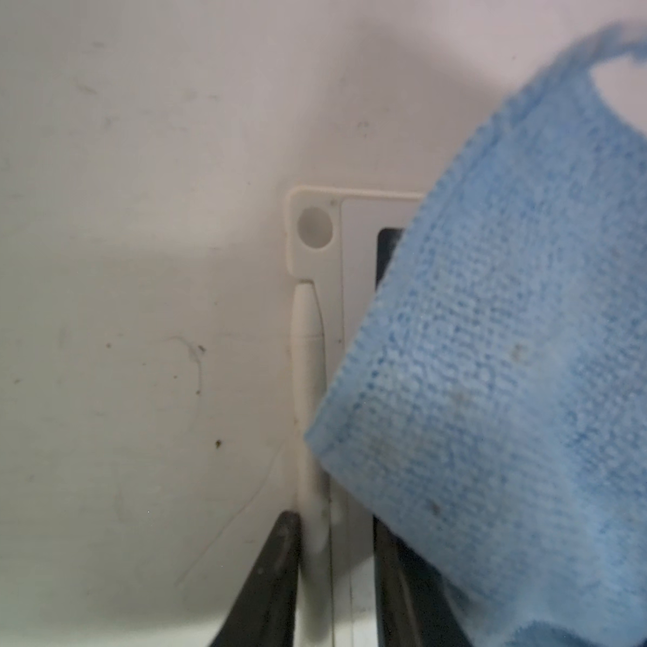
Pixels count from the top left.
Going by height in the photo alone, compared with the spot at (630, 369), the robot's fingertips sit lower.
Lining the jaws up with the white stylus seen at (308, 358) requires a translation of 7 mm to the left and 44 mm up.
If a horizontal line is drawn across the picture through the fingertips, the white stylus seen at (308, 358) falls above it.
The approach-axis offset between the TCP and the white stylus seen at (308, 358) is 6 mm.
